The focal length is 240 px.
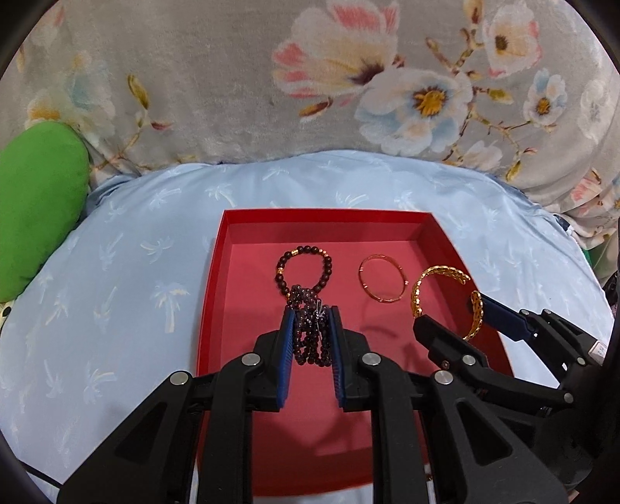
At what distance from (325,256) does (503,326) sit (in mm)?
188

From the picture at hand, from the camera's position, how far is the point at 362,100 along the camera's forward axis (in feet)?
1.052

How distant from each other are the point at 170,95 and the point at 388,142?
0.387m

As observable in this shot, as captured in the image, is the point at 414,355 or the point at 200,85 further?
the point at 200,85

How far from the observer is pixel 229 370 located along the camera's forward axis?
0.229 ft

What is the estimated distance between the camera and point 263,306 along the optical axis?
215 millimetres

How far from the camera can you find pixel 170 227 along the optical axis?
258 mm

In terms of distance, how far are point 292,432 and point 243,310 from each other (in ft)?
0.383

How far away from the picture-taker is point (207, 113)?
0.999 feet

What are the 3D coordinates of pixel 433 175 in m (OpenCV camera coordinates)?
(0.220, -0.137, 0.371)

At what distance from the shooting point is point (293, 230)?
0.850ft

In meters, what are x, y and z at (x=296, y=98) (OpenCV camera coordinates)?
(-0.021, -0.233, 0.309)

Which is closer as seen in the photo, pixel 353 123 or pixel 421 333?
pixel 421 333

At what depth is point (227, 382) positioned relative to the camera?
0.064 metres

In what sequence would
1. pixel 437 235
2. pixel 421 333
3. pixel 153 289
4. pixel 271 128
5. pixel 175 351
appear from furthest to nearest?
pixel 271 128, pixel 437 235, pixel 153 289, pixel 175 351, pixel 421 333

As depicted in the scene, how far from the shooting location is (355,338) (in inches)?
3.66

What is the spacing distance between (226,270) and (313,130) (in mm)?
275

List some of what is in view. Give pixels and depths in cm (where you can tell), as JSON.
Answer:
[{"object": "bunched-up purple bead strand", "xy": [310, 330]}, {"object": "red tray", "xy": [217, 280], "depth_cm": 19.6}, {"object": "dark bead bracelet", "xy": [305, 272]}, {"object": "woven gold cuff", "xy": [441, 297], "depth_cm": 23.7}, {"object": "thin gold bangle", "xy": [383, 283]}]
